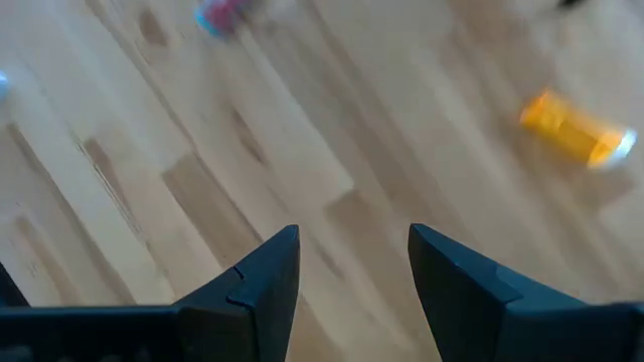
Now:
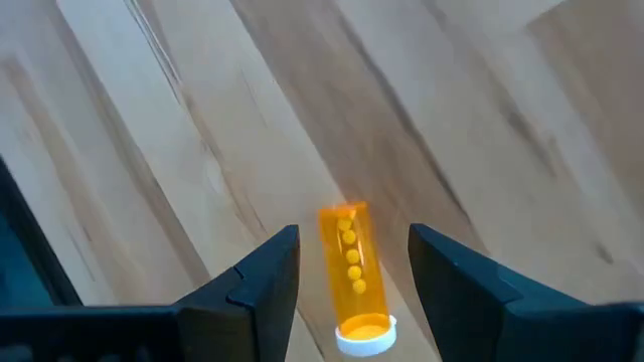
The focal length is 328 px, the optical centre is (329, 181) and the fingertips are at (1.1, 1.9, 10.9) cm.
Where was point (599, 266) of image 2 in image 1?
[369, 326]
